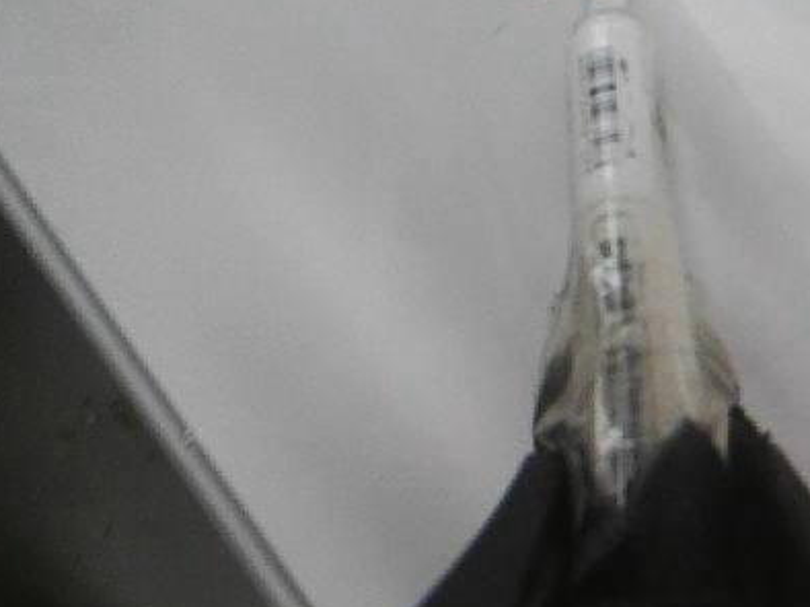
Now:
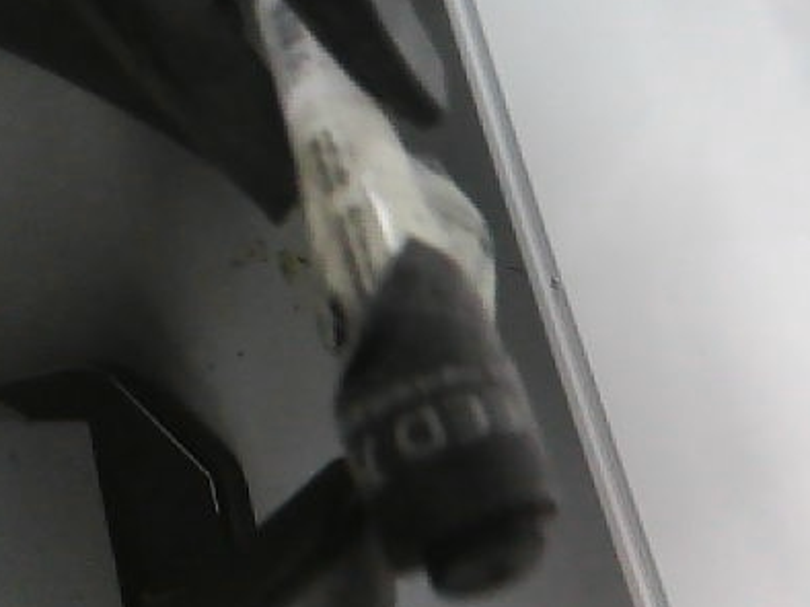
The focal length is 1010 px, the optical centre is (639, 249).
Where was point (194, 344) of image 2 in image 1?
[51, 542]
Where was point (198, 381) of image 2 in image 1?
[71, 580]
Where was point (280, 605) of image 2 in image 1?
on the gripper
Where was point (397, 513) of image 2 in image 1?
on the gripper
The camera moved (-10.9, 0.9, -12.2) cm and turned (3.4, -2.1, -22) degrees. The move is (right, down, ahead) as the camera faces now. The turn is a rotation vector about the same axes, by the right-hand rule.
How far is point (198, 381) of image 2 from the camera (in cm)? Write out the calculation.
Match in image 1: (71, 580)
Lens distortion: small
With the camera's turn undone = (71, 580) rotated by (-3.4, 2.1, 22) degrees = (18, 408)
Parallax in x = 18 − 198 = -180 px
Pixels from centre = 18 − 639 = -621 px
Depth = (focal length × move right − pixels from centre × move ahead) / parallax = (1010 × (-10.9) − (-621) × (-12.2)) / (-180) = (-11009 − 7576.2) / (-180) = -18585.2 / (-180) = 103.3 cm
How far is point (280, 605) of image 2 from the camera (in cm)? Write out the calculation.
Match in image 1: it moves with the camera, so can't triangulate
Depth ≈ 8.3 cm
